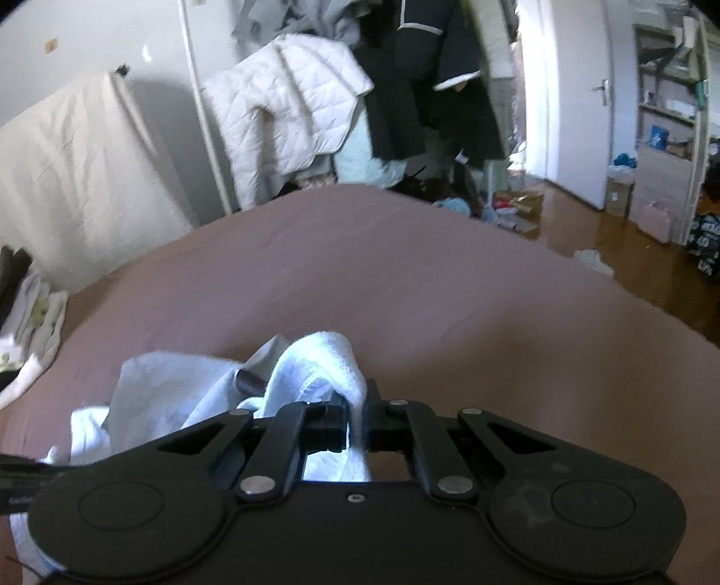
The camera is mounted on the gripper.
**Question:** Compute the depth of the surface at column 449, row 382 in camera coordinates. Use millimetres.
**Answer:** Depth: 320 millimeters.

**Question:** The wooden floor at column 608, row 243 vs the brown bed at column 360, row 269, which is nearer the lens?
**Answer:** The brown bed is closer to the camera.

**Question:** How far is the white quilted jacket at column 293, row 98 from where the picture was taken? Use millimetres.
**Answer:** Maybe 909 millimeters.

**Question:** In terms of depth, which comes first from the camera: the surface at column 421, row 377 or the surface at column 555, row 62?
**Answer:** Closer: the surface at column 421, row 377

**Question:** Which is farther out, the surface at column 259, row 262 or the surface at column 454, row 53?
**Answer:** The surface at column 454, row 53.

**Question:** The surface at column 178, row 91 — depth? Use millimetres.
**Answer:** Close to 900 millimeters.

